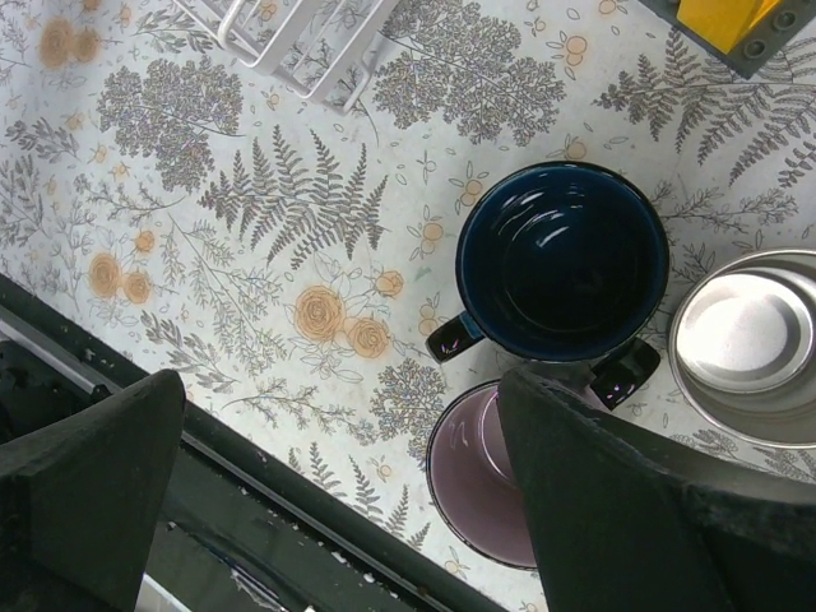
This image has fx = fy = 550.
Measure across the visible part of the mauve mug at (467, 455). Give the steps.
Actual span: about 7.5 cm
Edge pixels: (456, 399), (489, 558)
Span in the image = sqrt((489 - 456)^2 + (558 - 399)^2) = 162 px
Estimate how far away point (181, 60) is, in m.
0.437
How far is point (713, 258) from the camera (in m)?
0.288
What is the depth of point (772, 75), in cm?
27.4
